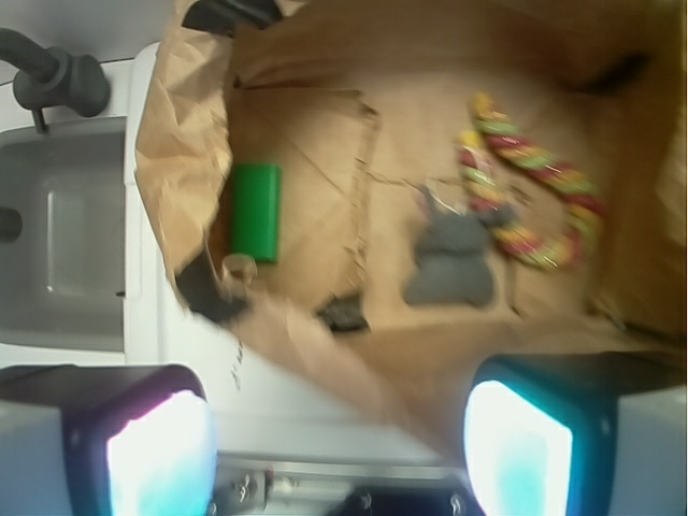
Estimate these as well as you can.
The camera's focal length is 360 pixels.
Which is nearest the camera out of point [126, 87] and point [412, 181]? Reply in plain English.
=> Looks like point [412, 181].
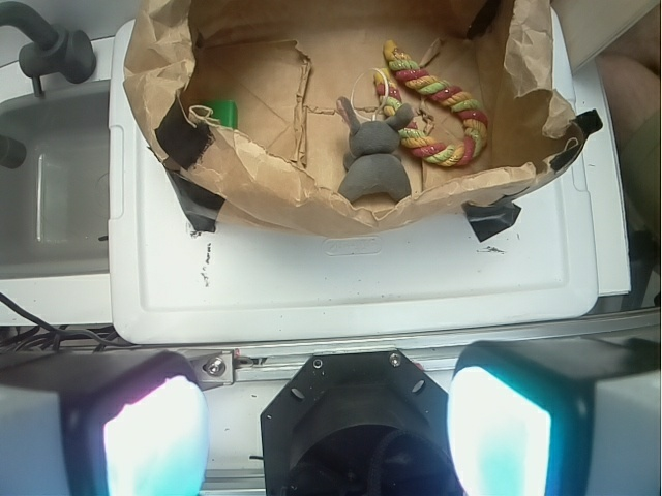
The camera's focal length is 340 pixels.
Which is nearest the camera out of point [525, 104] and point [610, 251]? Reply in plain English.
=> Looks like point [525, 104].
